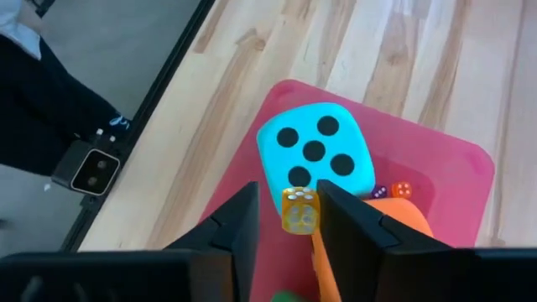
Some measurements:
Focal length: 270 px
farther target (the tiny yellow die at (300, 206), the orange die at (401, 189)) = The orange die
